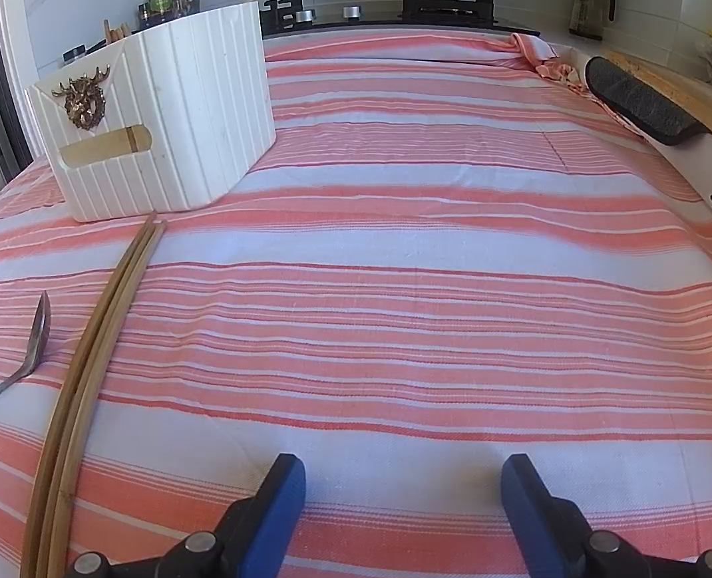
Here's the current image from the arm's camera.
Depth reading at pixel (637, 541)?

8.3 cm

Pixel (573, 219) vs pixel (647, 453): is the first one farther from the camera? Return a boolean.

True

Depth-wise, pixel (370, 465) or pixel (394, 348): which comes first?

Pixel (370, 465)

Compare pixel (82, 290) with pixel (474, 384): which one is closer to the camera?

Pixel (474, 384)

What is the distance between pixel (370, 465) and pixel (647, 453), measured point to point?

9.4 cm

